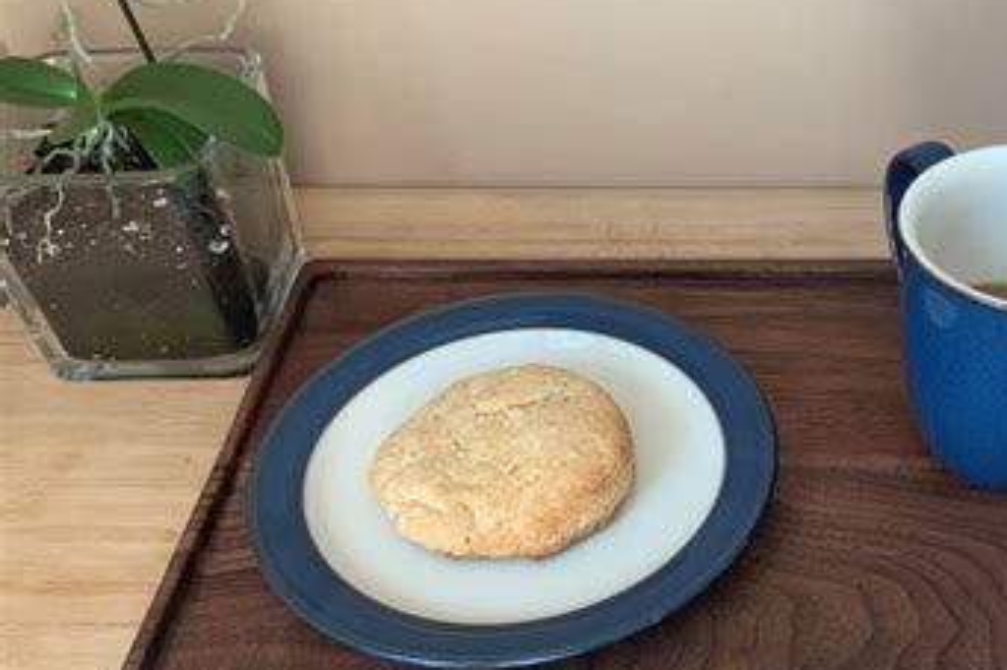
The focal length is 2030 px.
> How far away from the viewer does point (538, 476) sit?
69.0 centimeters
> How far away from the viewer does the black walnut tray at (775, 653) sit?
67.5 centimeters
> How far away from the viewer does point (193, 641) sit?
68.4 centimeters
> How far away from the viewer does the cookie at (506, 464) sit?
69.6 centimeters
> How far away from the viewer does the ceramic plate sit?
68.1 centimeters
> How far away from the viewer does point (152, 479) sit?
76.7 centimeters
